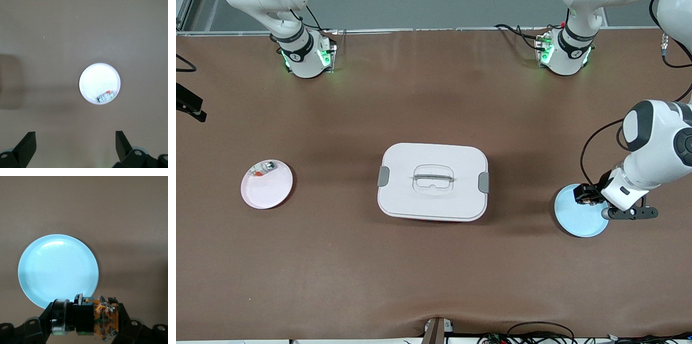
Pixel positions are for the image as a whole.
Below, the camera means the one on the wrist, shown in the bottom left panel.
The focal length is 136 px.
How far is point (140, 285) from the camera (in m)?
0.357
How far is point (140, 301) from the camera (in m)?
0.364
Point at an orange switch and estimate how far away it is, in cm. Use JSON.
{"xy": [97, 319], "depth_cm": 12.9}
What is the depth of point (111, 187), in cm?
31.5
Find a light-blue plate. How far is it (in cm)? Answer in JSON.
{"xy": [59, 269], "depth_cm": 32.6}
